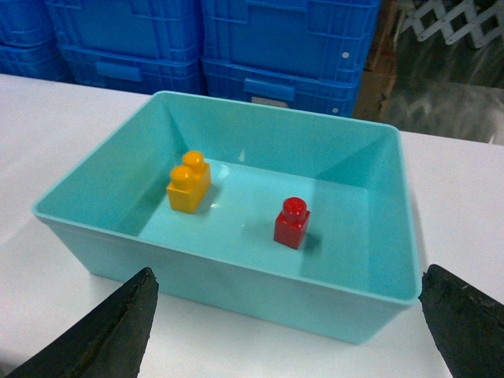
Q1. For my lab report, what is the width of the red block seen at (291, 224)? (in centimetres)
A1. 3.4 cm

Q2. The crate seen at (153, 29) or the turquoise blue box seen at (352, 276): which one is nearer the camera?
A2. the turquoise blue box

Q3. Distance of the turquoise blue box seen at (352, 276) relative to the red block seen at (291, 224)? (in centimetres)
A3. 8.5 cm

Q4. What's the z-distance of the red block seen at (291, 224) from the camera? (in centimetres)
A4. 34.1 cm

